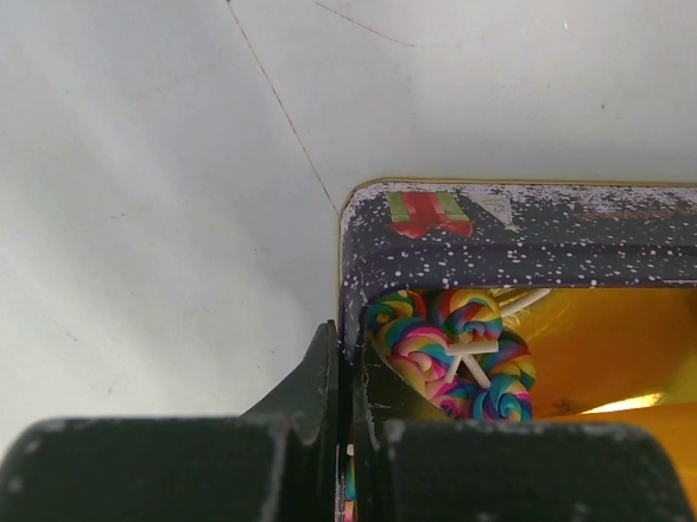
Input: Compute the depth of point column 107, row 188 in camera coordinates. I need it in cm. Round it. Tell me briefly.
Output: Measured from the camera, point column 107, row 188 is 13 centimetres away.
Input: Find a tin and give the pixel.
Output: column 540, row 230
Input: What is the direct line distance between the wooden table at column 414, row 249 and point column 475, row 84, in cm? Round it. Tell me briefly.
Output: I can't answer that: there isn't a wooden table in the photo.
